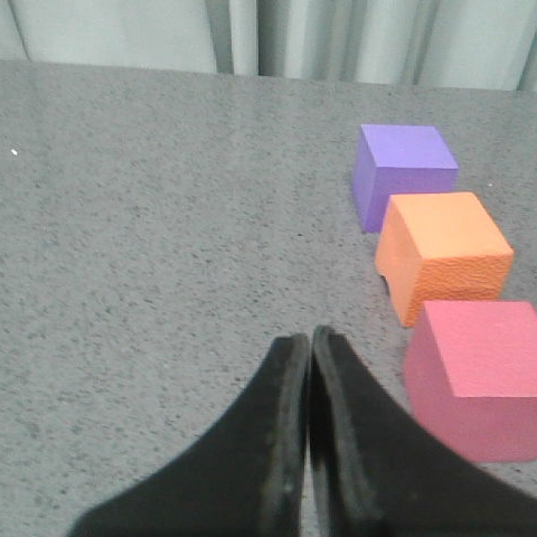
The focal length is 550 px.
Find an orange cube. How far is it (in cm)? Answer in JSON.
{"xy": [443, 251], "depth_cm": 31.9}
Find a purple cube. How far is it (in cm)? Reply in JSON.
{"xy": [403, 159], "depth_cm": 39.5}
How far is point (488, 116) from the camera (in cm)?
59.1
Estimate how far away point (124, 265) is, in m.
0.37
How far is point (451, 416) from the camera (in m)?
0.26
